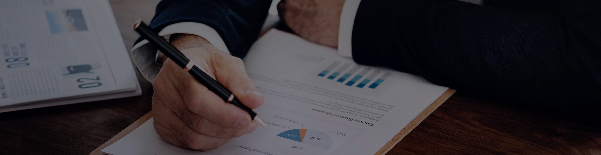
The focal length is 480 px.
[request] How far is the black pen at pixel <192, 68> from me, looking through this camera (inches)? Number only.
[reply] 13.7
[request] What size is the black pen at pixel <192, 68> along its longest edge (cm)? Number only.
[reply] 11.9
